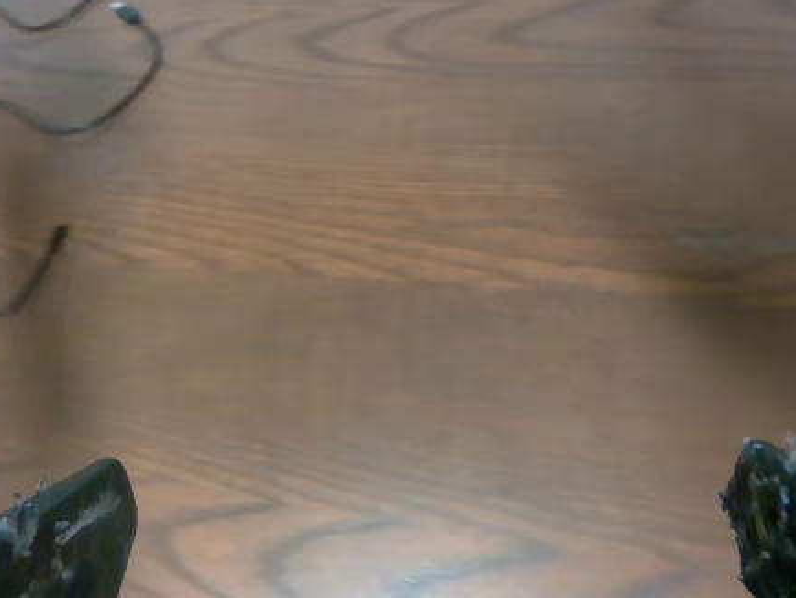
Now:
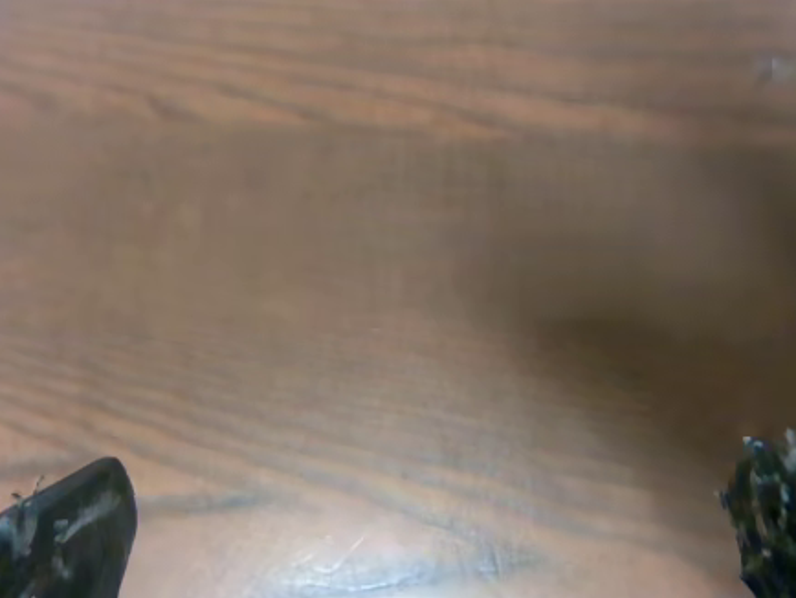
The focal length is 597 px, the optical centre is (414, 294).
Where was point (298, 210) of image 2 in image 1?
[395, 338]
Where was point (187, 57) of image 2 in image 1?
[311, 233]
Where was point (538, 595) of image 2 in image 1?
[559, 571]
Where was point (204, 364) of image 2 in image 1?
[344, 439]
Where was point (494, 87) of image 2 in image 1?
[515, 255]
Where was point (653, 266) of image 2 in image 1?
[618, 372]
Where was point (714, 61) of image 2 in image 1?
[651, 238]
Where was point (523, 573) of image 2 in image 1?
[549, 559]
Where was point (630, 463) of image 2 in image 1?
[608, 492]
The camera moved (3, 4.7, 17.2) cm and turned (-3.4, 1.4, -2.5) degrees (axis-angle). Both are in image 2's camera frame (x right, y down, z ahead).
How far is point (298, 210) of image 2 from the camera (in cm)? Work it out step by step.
In image 1: (395, 338)
Lens distortion: small
With the camera's turn undone = (395, 338) rotated by (3.4, -1.4, 2.5) degrees = (379, 301)
Disparity in y = 301 - 210 = 91 px
Pixels from centre = 301 - 294 = 7 px
Depth = (focal length × move down - pixels from centre × move ahead) / disparity = (597 × 4.7 - 7 × 17.2) / 91 = (2805.9 - 120.4) / 91 = 2685.5 / 91 = 29.5 cm
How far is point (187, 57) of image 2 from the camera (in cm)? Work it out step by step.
In image 1: (311, 233)
Lens distortion: small
With the camera's turn undone = (311, 233) rotated by (3.4, -1.4, 2.5) degrees = (299, 192)
Disparity in y = 192 - 57 = 135 px
Pixels from centre = 192 - 294 = -102 px
Depth = (focal length × move down - pixels from centre × move ahead) / disparity = (597 × 4.7 - (-102) × 17.2) / 135 = (2805.9 - (-1754.4)) / 135 = 4560.3 / 135 = 33.8 cm
